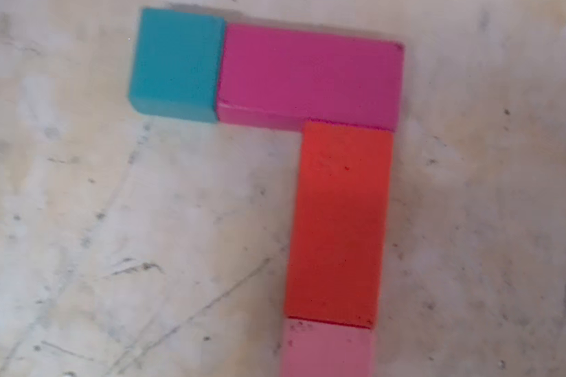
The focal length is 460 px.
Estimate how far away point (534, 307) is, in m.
0.159
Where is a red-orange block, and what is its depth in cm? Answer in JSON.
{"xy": [335, 263], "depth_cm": 14.8}
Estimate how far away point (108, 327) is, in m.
0.162
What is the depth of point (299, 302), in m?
0.147
